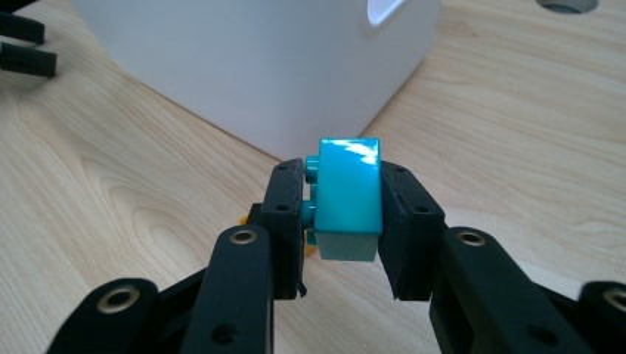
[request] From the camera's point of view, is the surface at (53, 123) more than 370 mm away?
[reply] No.
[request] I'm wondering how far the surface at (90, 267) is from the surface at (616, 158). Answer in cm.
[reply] 32.6
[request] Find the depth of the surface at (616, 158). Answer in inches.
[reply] 7.6
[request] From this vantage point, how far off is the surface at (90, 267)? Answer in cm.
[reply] 19.2
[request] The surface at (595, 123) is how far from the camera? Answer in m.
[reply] 0.210
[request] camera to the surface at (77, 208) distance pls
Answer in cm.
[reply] 21.9
